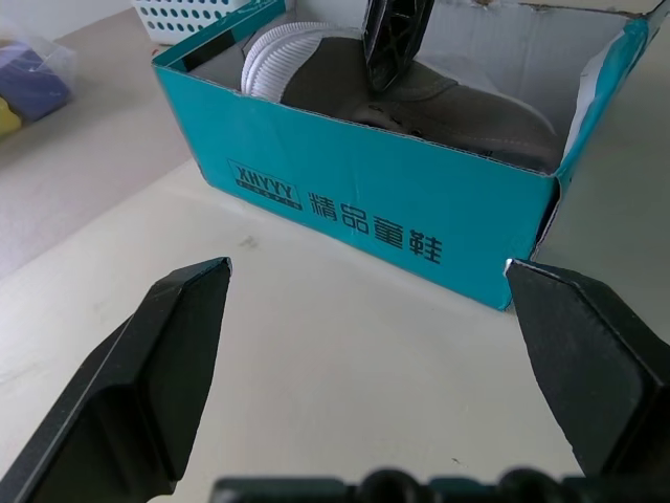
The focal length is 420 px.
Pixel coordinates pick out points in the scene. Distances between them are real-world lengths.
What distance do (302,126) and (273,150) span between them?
0.111ft

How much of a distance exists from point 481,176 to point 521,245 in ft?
0.117

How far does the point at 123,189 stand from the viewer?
32.0 centimetres

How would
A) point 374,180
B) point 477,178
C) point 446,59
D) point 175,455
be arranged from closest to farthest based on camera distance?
point 175,455, point 477,178, point 374,180, point 446,59

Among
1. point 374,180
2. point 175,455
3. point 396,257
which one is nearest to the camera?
point 175,455

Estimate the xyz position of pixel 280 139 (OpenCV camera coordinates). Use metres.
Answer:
(-0.028, -0.058, 0.212)

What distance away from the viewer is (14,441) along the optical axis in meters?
0.195

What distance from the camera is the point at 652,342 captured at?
6.3cm

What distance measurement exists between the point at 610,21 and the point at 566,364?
23.7 centimetres

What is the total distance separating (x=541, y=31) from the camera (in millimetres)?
244

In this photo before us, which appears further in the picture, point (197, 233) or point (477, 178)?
point (197, 233)

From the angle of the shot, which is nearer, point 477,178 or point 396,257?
point 477,178

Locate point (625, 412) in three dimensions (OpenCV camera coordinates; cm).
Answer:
(4.5, 2.5, 6.2)

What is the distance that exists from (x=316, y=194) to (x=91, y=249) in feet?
0.550

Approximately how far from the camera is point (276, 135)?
0.211 meters

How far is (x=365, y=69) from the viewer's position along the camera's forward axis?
0.756 ft

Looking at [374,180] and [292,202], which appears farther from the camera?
[292,202]

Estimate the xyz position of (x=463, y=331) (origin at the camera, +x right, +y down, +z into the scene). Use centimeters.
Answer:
(6.5, 4.0, 20.6)

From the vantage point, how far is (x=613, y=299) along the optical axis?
2.86 inches

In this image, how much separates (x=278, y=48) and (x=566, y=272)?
0.185 metres

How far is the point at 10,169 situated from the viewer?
357mm

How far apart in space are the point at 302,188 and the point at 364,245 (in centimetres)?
4.9

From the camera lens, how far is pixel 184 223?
0.935 feet
